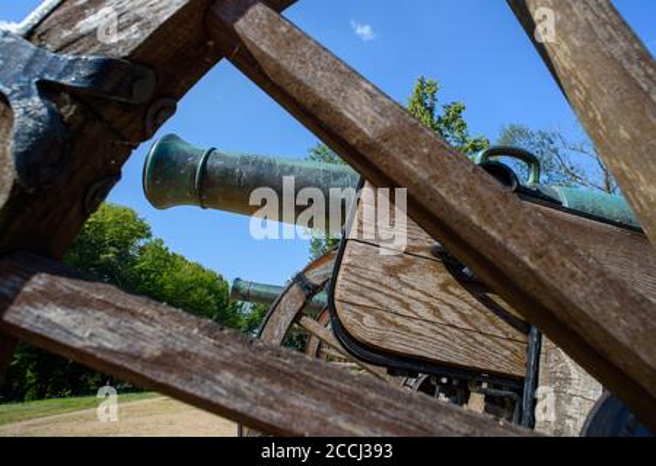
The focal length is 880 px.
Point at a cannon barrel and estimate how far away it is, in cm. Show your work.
Position in the image: (257, 171)
Edges: (143, 175), (629, 206)
Size in the image = √((629 − 143)² + (206 − 175)²) = 487 px
True size ≈ 125.0 cm
Depth = focal length × true size ÷ size in the image = 880 × 125.0 ÷ 487 = 225.9 cm
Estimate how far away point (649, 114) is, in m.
1.120
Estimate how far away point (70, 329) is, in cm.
101.3
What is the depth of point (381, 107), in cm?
109.1
